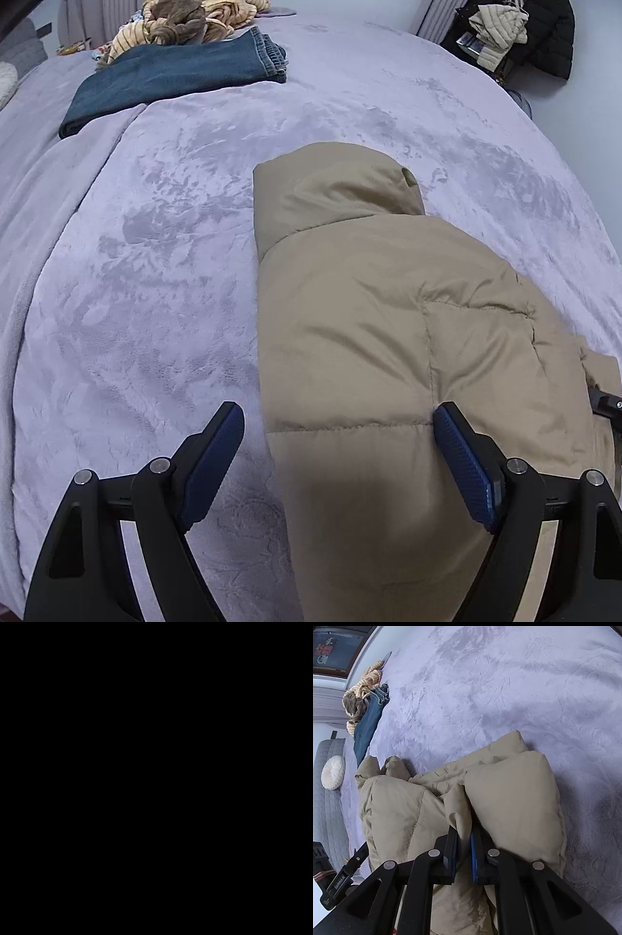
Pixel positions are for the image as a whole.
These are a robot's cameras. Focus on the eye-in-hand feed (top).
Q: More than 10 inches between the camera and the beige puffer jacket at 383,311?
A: No
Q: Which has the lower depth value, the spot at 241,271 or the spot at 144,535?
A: The spot at 144,535
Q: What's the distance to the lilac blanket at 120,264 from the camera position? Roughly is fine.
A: Roughly 9 inches
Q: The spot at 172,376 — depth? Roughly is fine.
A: Roughly 8 inches
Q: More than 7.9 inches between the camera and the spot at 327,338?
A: No
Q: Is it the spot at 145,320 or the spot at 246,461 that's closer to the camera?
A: The spot at 246,461
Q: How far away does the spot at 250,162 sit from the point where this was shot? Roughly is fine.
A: Roughly 12 inches
